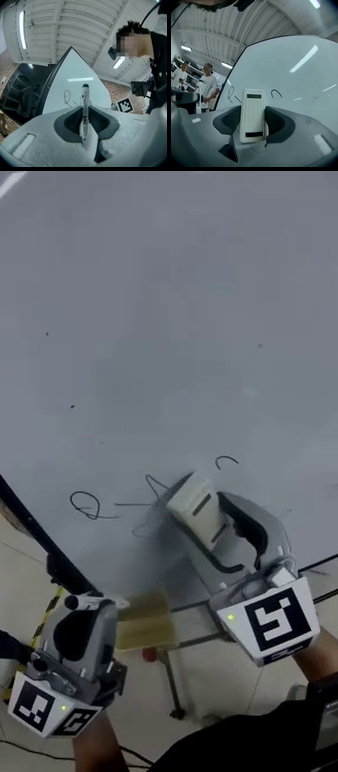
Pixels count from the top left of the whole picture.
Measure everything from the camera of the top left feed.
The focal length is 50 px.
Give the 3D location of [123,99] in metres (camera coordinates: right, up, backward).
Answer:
(0.165, -0.066, -0.162)

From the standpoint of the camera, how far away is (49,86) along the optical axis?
0.138m

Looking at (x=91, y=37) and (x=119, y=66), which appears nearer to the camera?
(x=91, y=37)

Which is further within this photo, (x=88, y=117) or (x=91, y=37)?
(x=91, y=37)

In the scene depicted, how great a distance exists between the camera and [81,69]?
356 mm

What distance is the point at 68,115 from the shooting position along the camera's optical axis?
0.064 meters

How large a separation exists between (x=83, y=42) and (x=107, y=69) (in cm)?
152.5

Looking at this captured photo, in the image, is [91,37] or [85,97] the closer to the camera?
[85,97]

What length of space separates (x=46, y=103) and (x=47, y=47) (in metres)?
2.055

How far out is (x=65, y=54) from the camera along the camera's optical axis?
26.0 cm

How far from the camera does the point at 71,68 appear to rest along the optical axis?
267mm

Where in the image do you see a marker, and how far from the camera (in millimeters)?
(84, 111), 96 millimeters

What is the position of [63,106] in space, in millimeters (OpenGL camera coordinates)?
(-68, -79, -154)

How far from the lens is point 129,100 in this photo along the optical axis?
0.148 metres

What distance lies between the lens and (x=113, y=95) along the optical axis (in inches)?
66.31

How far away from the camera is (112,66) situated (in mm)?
1959

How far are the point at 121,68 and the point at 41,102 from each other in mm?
2928

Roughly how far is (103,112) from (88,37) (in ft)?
5.747
